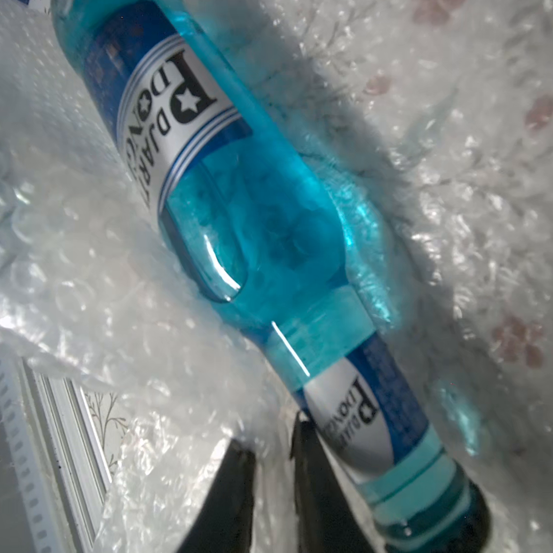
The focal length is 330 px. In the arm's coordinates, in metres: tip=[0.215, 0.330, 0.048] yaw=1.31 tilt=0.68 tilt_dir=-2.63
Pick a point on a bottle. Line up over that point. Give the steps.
Bottle: at (238, 206)
Where the gripper would land: (282, 440)
Gap right in the image: about -0.006 m
Gap up in the image: about 0.062 m
Image right, in the arm's axes = (cos(yaw), sin(yaw)) = (cos(1.31), sin(1.31)) = (0.258, 0.966)
Image up, in the arm's axes = (-sin(yaw), cos(yaw)) = (-0.966, 0.258)
Move = gap right * image right + gap up * image up = -0.006 * (0.258, 0.966) + 0.062 * (-0.966, 0.258) = (-0.061, 0.010) m
New position = tip + move = (0.215, 0.330) + (-0.061, 0.010) = (0.154, 0.340) m
Distance to move = sqrt((-0.061)^2 + 0.010^2) = 0.062 m
Lined up before the move (within 0.02 m)? 0.062 >= 0.02, so no
